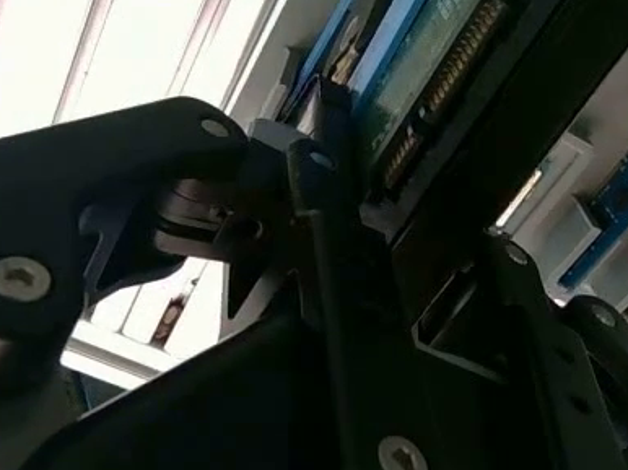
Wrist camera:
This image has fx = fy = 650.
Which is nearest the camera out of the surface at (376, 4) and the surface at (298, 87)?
The surface at (376, 4)
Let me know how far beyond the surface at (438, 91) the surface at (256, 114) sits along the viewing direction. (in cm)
Around 16.1 cm
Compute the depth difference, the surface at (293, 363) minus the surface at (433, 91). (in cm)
Around -2.9 cm
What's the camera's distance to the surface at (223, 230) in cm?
Around 11.0 cm
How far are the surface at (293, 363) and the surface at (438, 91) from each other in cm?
Around 5.5 cm
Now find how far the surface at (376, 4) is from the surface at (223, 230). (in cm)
Around 10.5 cm
